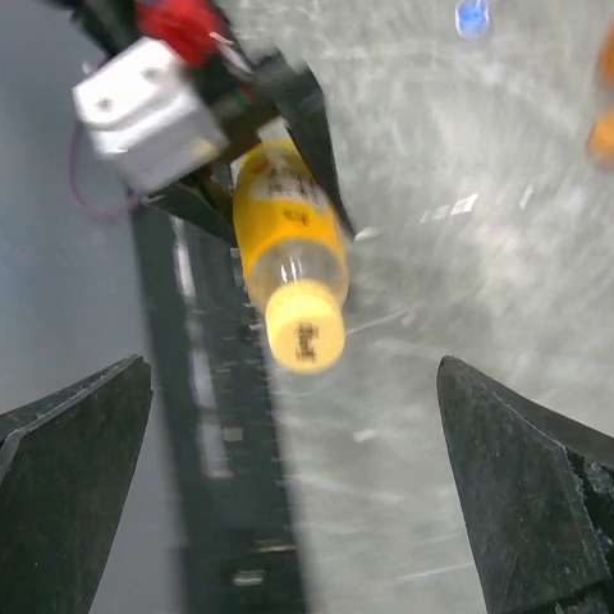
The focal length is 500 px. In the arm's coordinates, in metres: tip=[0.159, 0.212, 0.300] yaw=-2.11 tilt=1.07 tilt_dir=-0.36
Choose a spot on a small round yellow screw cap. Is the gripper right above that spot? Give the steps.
Small round yellow screw cap: pixel (305, 338)
Going straight down, the gripper lands at: (422, 381)
Error right in the picture ≈ -0.010 m
Error up in the picture ≈ 0.013 m
Picture right, in the arm's axes = (cos(yaw), sin(yaw)) = (cos(-2.11), sin(-2.11)) = (-0.513, -0.858)
Picture up, in the arm's axes = (-sin(yaw), cos(yaw)) = (0.858, -0.513)
Move = error right × picture right + error up × picture up = -0.010 × (-0.513, -0.858) + 0.013 × (0.858, -0.513) = (0.016, 0.002) m
New position = tip + move = (0.159, 0.212) + (0.016, 0.002) = (0.175, 0.214) m
Distance to move = √(0.016² + 0.002²) = 0.016 m
Lined up (within 0.02 m)? 0.016 < 0.02, so yes
